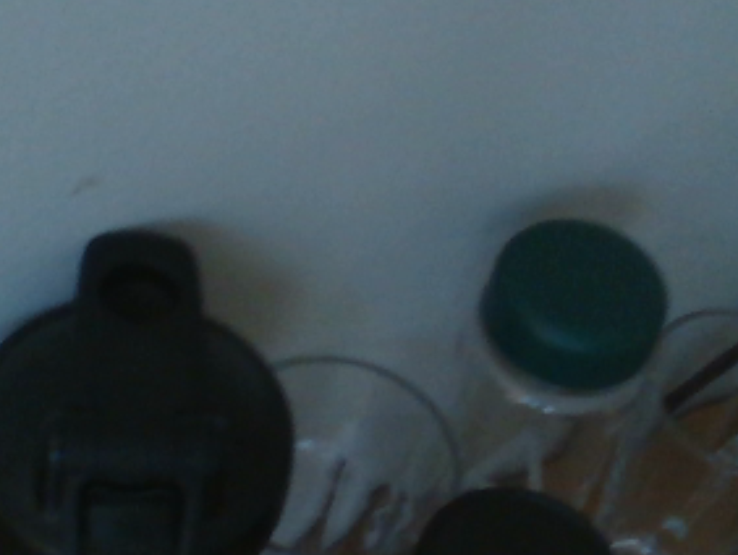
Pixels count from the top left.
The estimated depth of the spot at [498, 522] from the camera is 47.7 centimetres.
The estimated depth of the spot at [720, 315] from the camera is 58.4 centimetres.
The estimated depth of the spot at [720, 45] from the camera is 52.1 centimetres.
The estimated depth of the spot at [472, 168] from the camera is 50.9 centimetres.
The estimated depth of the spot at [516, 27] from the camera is 46.7 centimetres.
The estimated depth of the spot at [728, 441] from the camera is 61.8 centimetres.
